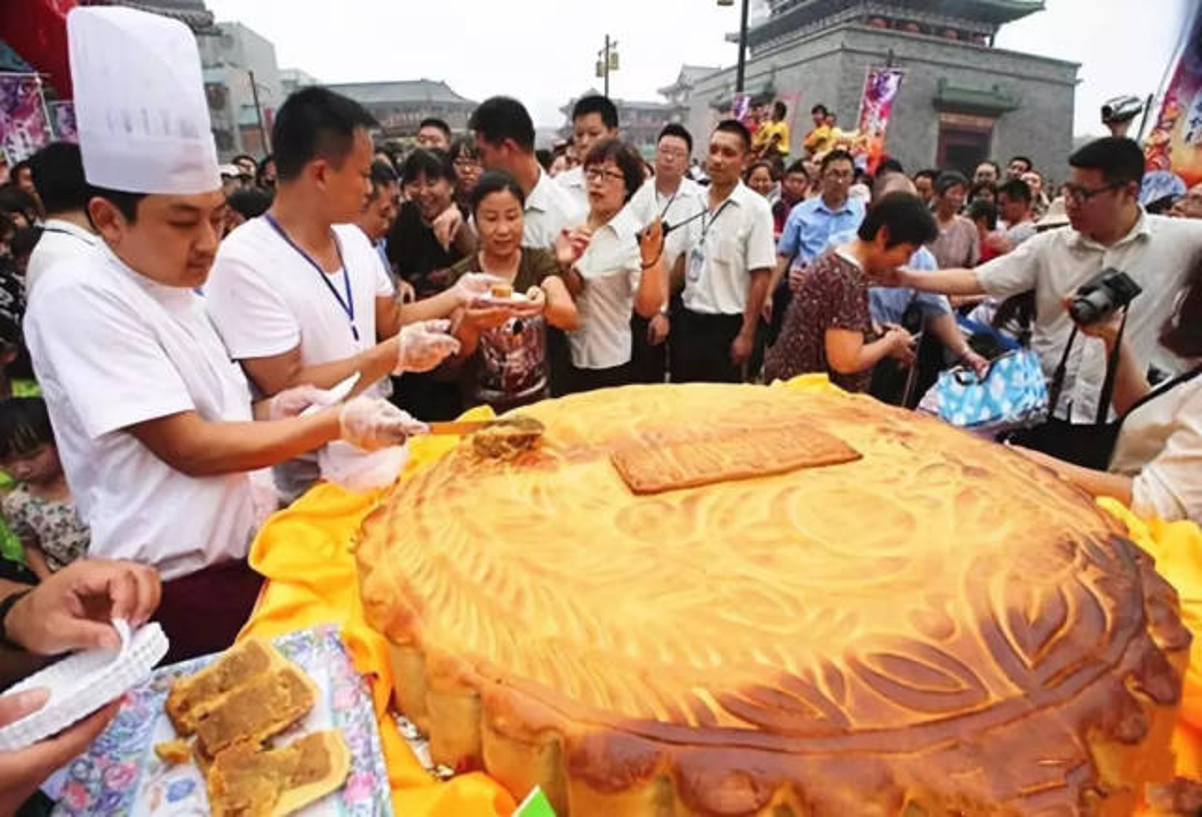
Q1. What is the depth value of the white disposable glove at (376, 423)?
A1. 1.22 meters

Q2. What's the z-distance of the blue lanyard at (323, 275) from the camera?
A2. 1.48 meters

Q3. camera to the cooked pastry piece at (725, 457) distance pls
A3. 1.28 meters

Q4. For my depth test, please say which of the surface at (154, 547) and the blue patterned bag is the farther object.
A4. the blue patterned bag

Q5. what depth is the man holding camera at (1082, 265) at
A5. 2.07 meters

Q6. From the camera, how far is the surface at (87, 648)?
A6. 0.93 meters

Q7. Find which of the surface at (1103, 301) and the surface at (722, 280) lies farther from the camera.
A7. the surface at (722, 280)

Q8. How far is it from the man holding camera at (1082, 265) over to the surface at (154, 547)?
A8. 2.21 meters

